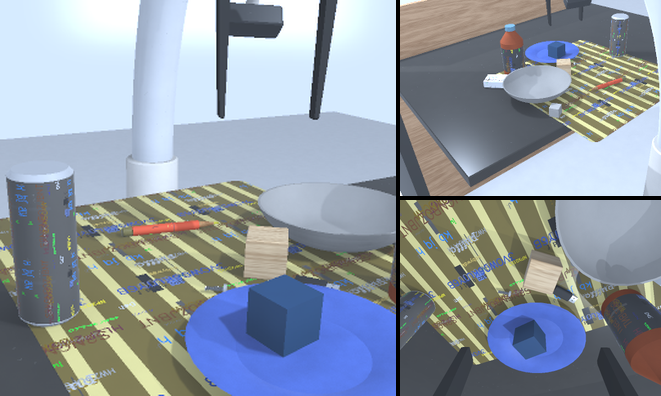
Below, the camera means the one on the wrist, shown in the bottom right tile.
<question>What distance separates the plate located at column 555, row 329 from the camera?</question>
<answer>310 millimeters</answer>
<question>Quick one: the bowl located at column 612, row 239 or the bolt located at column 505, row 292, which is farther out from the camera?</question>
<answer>The bolt</answer>
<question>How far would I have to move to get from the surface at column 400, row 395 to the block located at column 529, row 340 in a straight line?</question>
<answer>469 millimeters</answer>
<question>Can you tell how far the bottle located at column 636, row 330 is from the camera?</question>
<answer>198 millimeters</answer>
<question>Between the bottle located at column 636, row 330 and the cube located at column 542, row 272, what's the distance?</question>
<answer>135 millimeters</answer>
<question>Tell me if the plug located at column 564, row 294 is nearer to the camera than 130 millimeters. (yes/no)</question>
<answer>No</answer>
